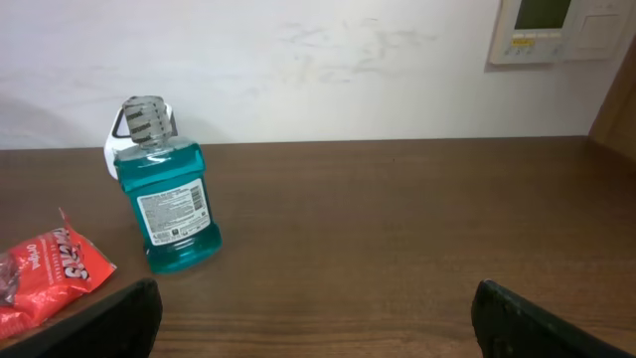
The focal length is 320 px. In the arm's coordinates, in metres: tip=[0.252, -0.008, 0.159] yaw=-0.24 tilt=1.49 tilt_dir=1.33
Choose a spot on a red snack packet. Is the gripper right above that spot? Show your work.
Red snack packet: at (56, 268)
Spot straight below the gripper: below the picture
Gap right in the picture ≈ -0.244 m
Gap up in the picture ≈ 0.151 m
Picture right, in the arm's axes = (cos(yaw), sin(yaw)) = (cos(-0.24), sin(-0.24)) = (0.971, -0.238)
Picture up, in the arm's axes = (-sin(yaw), cos(yaw)) = (0.238, 0.971)
Move = gap right * picture right + gap up * picture up = -0.244 * (0.971, -0.238) + 0.151 * (0.238, 0.971) = (-0.201, 0.205) m
Target = tip + move = (0.252, -0.008) + (-0.201, 0.205) = (0.051, 0.197) m
Distance to move = sqrt((-0.201)^2 + 0.205^2) = 0.287 m
Lined up (within 0.02 m)? 0.287 >= 0.02, so no
